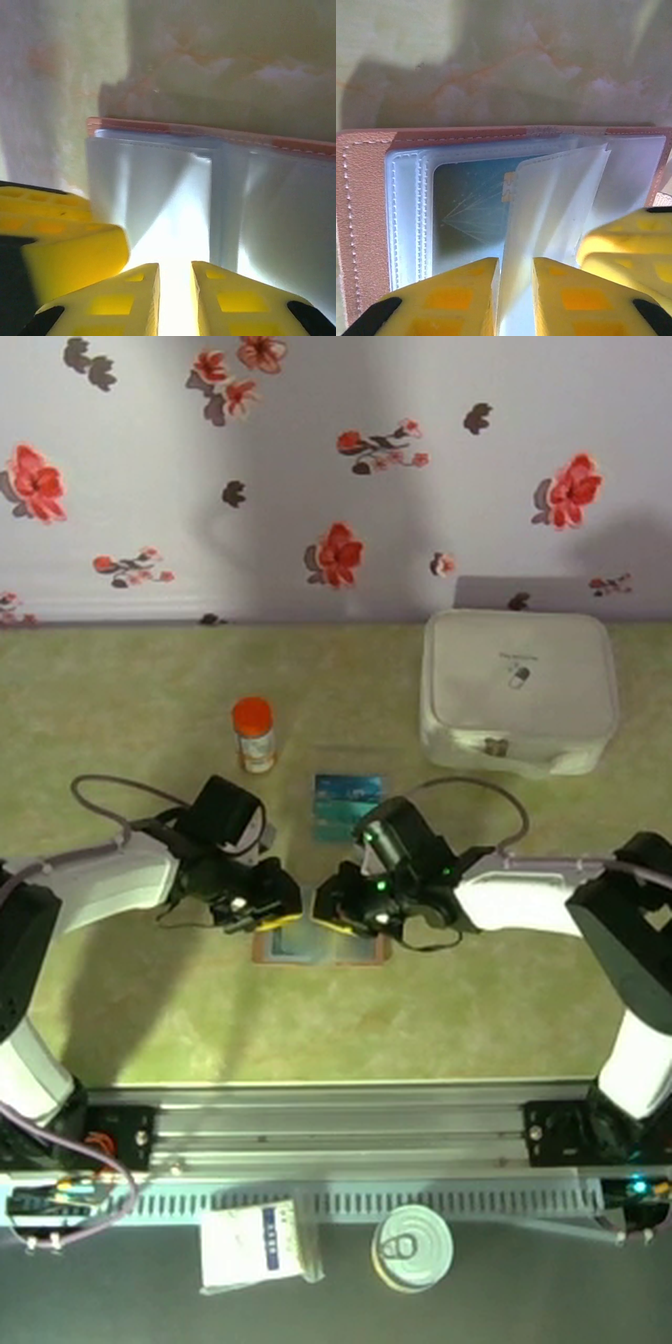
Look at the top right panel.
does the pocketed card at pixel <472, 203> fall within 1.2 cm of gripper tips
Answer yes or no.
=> no
